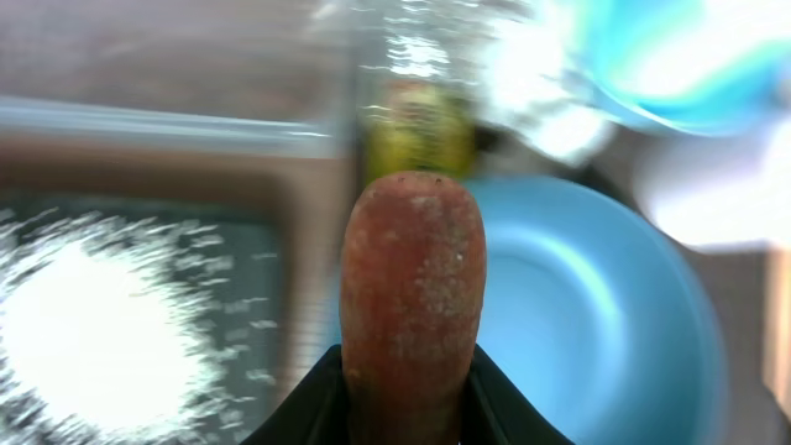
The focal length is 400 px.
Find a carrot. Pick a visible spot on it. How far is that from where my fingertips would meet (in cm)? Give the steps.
Where the fingertips would meet: pixel (394, 365), depth ≈ 9.5 cm
Carrot: pixel (413, 278), depth ≈ 6.9 cm
Ahead = object depth − fingertip depth = 6.9 − 9.5 = -2.6 cm
Right of the fingertips ≈ 0.3 cm
Down from the fingertips ≈ -2.4 cm
Distance = √(ahead² + right² + down²) = √((-2.6)² + 0.3² + (-2.4)²) = 3.6 cm
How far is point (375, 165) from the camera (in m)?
0.246
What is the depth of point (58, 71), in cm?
24.4
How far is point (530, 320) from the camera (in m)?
0.247
